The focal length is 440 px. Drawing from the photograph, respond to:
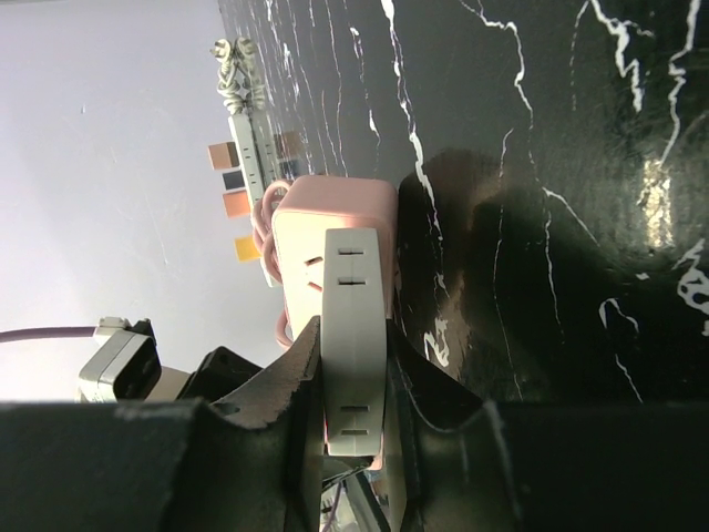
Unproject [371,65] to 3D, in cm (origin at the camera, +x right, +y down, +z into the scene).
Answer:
(0.5, -7.7, 16.2)

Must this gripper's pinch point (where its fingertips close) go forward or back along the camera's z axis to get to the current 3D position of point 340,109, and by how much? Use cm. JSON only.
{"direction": "forward", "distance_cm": 6.4}

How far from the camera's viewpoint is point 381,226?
0.14 meters

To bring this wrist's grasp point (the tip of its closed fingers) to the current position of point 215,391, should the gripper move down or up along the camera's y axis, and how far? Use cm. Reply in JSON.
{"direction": "down", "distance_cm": 6.3}

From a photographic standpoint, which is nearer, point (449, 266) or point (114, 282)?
point (449, 266)

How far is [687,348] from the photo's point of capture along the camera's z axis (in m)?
0.07

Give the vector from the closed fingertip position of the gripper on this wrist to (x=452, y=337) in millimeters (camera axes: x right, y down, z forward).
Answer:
(34, 4, 2)

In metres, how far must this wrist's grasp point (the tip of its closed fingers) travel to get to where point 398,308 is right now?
0.06

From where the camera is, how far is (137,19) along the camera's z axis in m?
0.76

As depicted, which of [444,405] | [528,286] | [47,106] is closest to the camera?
[444,405]

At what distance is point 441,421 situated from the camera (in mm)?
40

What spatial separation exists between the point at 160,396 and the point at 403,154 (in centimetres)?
23.5

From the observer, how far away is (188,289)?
2.868 ft

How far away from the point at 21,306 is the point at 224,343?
372 mm

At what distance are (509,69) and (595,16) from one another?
0.076 feet

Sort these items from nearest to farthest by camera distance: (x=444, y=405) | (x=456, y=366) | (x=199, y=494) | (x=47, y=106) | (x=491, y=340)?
(x=199, y=494), (x=444, y=405), (x=491, y=340), (x=456, y=366), (x=47, y=106)

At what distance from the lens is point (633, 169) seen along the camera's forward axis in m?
0.07

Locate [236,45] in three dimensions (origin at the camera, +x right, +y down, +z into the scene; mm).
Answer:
(-180, -331, 633)

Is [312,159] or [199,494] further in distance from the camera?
[312,159]

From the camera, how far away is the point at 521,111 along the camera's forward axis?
0.296ft

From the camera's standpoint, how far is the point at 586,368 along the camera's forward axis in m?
0.09

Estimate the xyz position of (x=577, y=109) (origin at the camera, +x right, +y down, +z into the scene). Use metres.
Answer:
(0.039, -0.029, 0.076)

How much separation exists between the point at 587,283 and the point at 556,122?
3.1 centimetres

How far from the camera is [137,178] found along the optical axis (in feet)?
2.65

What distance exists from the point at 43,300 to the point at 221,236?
34.5 cm

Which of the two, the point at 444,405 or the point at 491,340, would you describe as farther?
the point at 491,340

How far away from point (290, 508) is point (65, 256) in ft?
3.01
